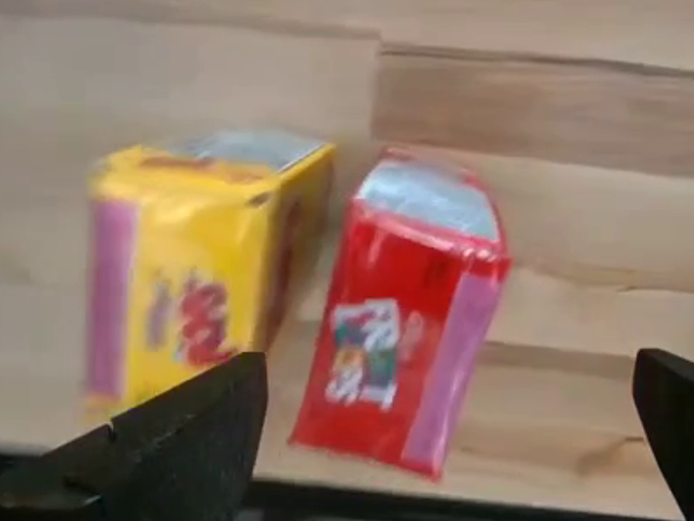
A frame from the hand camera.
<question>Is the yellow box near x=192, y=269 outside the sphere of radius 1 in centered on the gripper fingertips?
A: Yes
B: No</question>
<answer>A</answer>
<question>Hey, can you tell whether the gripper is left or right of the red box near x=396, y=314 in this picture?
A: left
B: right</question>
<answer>B</answer>
